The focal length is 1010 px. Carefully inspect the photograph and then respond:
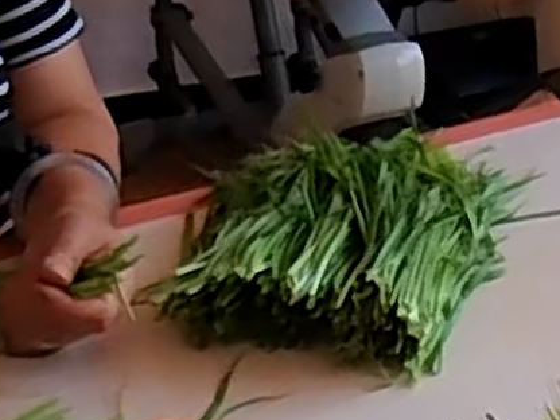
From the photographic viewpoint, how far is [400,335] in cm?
63.4

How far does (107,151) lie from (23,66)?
95 millimetres

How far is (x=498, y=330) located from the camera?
68.4cm

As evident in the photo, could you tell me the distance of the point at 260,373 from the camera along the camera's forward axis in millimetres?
634

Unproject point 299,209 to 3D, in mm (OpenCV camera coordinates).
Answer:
(14, 0, 722)

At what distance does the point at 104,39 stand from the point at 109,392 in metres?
2.33

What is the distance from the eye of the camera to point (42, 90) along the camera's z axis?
0.86 metres

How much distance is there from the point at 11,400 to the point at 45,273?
8.7 cm

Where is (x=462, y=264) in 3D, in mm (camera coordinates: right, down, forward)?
(129, 38, 706)

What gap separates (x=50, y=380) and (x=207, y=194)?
258mm

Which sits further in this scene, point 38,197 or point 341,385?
point 38,197

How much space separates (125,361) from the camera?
0.64 m

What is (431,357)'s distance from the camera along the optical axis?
629mm

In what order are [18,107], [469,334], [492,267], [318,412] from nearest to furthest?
1. [318,412]
2. [469,334]
3. [492,267]
4. [18,107]

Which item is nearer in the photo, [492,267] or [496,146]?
[492,267]

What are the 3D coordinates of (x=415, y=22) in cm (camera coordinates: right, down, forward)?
(37.8, -52.3, 282.5)

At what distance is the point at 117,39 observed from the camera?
9.344ft

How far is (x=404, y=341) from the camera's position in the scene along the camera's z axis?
63.3 centimetres

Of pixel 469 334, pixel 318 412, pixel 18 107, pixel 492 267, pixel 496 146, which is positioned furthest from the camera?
pixel 496 146

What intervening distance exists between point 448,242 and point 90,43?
89.76 inches

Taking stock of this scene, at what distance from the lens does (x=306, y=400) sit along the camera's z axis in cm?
61.2

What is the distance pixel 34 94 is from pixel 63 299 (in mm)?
317

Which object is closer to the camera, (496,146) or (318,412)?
(318,412)
